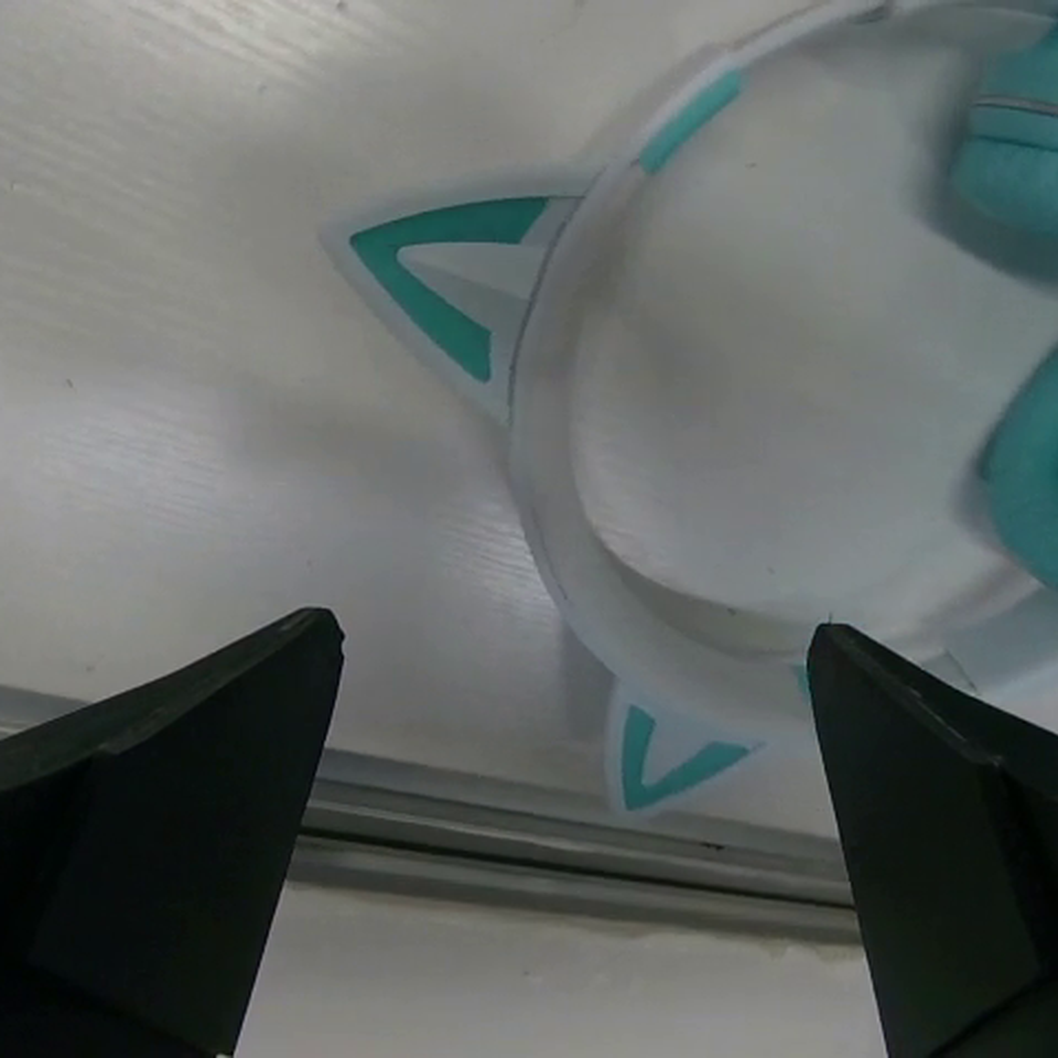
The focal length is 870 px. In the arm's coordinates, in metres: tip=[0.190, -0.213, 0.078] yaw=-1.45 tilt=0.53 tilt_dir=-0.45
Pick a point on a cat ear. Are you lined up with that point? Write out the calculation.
Cat ear: at (444, 265)
Going straight down, the gripper lands at: (494, 487)
Offset right in the picture ≈ -0.009 m
Offset up in the picture ≈ 0.055 m
Picture right, in the arm's axes = (cos(yaw), sin(yaw)) = (cos(-1.45), sin(-1.45)) = (0.121, -0.993)
Picture up, in the arm's axes = (-sin(yaw), cos(yaw)) = (0.993, 0.121)
Move = offset right × picture right + offset up × picture up = -0.009 × (0.121, -0.993) + 0.055 × (0.993, 0.121) = (0.054, 0.016) m
Target = tip + move = (0.190, -0.213) + (0.054, 0.016) = (0.244, -0.197) m
Length of the move = √(0.054² + 0.016²) = 0.056 m
Lined up (within 0.02 m)? 0.056 ≥ 0.02, so no
